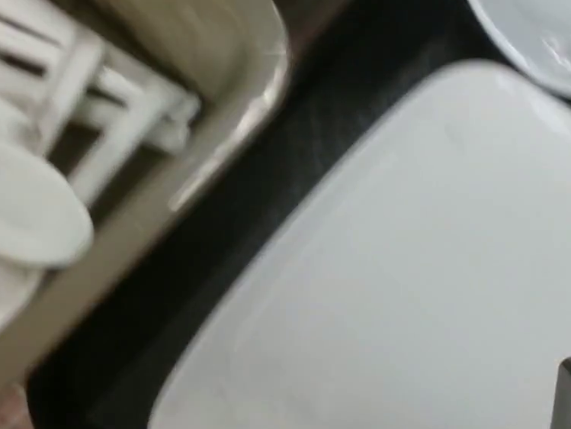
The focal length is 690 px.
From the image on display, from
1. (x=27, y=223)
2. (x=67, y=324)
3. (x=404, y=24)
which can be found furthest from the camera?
(x=404, y=24)

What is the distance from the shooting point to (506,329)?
0.30 metres

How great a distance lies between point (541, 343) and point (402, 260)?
2.84 inches

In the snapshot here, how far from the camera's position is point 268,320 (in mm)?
294

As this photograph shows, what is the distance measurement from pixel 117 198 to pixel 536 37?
0.20m

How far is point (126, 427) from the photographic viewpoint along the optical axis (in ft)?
0.98

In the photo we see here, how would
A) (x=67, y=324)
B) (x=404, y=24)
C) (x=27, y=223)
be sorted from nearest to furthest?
(x=67, y=324) < (x=27, y=223) < (x=404, y=24)

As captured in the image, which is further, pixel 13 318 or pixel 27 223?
pixel 27 223

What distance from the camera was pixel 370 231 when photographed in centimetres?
30.0

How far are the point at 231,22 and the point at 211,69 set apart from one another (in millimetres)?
43

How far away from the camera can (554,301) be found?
0.977ft

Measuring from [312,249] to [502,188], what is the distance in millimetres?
90

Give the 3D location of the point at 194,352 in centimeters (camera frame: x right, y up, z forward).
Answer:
(-3.7, -5.7, 28.7)

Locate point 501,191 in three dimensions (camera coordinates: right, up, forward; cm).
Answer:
(9.7, 1.1, 30.2)

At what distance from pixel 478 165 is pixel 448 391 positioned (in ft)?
0.33

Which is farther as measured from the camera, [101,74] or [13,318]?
[101,74]

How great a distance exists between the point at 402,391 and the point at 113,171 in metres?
0.15

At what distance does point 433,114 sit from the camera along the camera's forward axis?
299 mm

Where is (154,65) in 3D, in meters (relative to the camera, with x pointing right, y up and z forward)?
(-0.057, 0.065, 0.310)

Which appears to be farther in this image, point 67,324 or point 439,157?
point 439,157

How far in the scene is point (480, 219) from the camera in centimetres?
30.1

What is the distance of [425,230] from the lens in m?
0.30

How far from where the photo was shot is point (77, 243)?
10.44 inches
